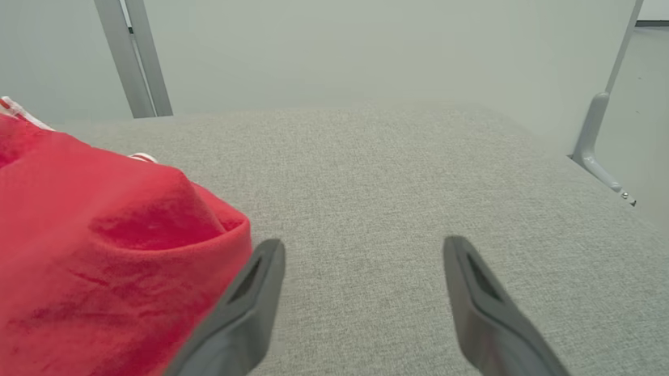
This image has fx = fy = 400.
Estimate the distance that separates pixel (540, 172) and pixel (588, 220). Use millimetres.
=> about 73 mm
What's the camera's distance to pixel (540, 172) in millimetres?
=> about 361 mm
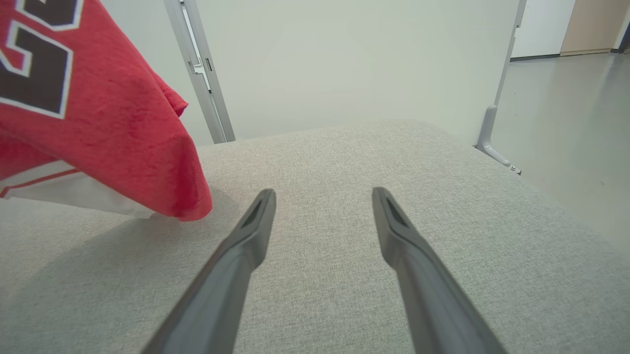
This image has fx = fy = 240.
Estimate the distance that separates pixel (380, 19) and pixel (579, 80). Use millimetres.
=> about 2327 mm
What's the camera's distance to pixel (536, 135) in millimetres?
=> about 1159 mm
